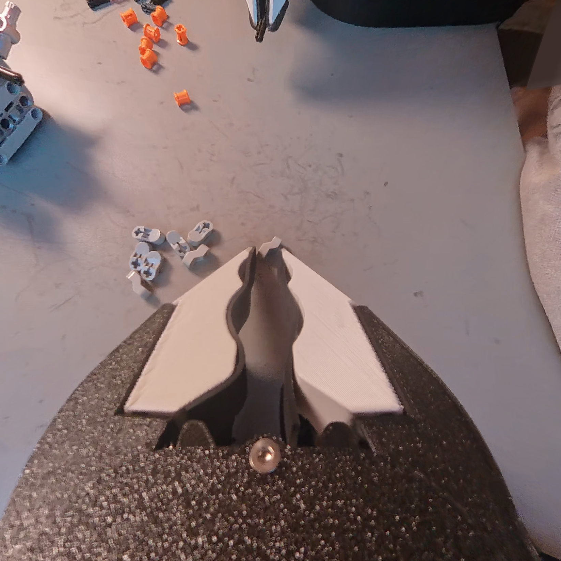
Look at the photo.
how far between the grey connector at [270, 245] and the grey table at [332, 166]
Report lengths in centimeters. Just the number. 6.9
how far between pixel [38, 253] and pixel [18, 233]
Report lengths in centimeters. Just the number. 1.6
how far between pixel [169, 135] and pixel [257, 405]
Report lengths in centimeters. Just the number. 16.5
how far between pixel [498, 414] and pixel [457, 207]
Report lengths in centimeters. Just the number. 12.3
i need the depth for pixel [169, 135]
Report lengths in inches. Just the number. 6.5
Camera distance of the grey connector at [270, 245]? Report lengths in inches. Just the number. 6.1
